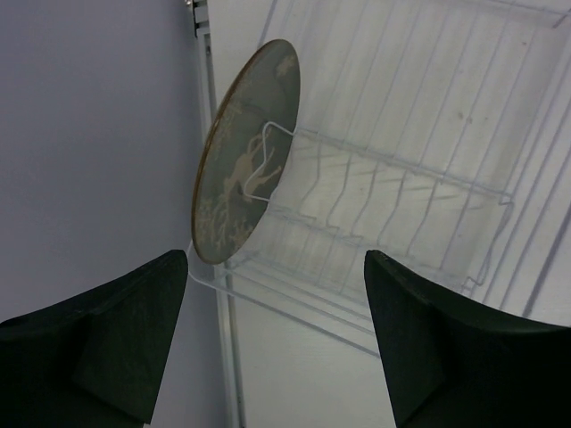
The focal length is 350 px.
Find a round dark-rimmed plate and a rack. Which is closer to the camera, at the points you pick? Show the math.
Round dark-rimmed plate: pixel (262, 95), depth ≈ 28.7 cm
Rack: pixel (433, 116), depth ≈ 39.9 cm
Depths: 28.7 < 39.9
Closer: round dark-rimmed plate
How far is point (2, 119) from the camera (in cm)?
24.2
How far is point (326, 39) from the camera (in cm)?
42.5
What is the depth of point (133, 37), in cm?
38.5
